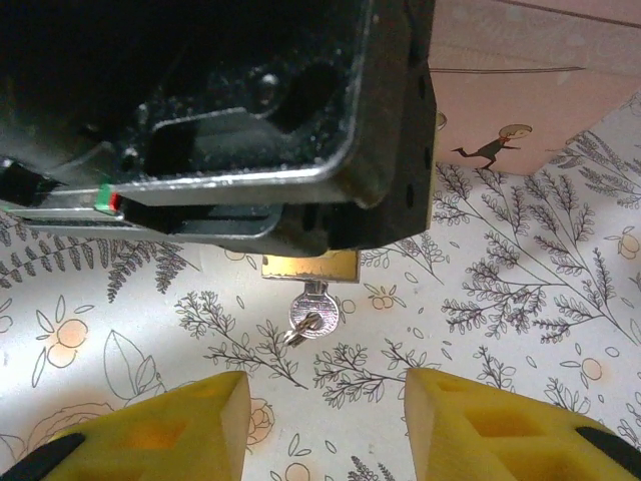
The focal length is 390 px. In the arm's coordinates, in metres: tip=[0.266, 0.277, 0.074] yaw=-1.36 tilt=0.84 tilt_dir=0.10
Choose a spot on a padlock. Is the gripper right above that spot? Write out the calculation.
Padlock: pixel (311, 267)
Spot straight below the gripper: (307, 394)
Gap right in the image: about -0.003 m
Gap up in the image: about 0.034 m
Image right, in the arm's axes = (cos(yaw), sin(yaw)) = (cos(-1.36), sin(-1.36)) = (0.209, -0.978)
Image up, in the arm's axes = (-sin(yaw), cos(yaw)) = (0.978, 0.209)
Move = gap right * image right + gap up * image up = -0.003 * (0.209, -0.978) + 0.034 * (0.978, 0.209) = (0.033, 0.010) m
New position = tip + move = (0.266, 0.277) + (0.033, 0.010) = (0.299, 0.287) m
Distance to move = sqrt(0.033^2 + 0.010^2) = 0.034 m
Lined up (within 0.02 m)? 0.034 >= 0.02, so no
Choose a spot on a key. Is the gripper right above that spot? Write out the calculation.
Key: pixel (312, 310)
Spot straight below the gripper: (307, 394)
Gap right in the image: about -0.001 m
Gap up in the image: about 0.025 m
Image right, in the arm's axes = (cos(yaw), sin(yaw)) = (cos(-1.36), sin(-1.36)) = (0.209, -0.978)
Image up, in the arm's axes = (-sin(yaw), cos(yaw)) = (0.978, 0.209)
Move = gap right * image right + gap up * image up = -0.001 * (0.209, -0.978) + 0.025 * (0.978, 0.209) = (0.024, 0.006) m
New position = tip + move = (0.266, 0.277) + (0.024, 0.006) = (0.290, 0.283) m
Distance to move = sqrt(0.024^2 + 0.006^2) = 0.025 m
Lined up (within 0.02 m)? 0.025 >= 0.02, so no
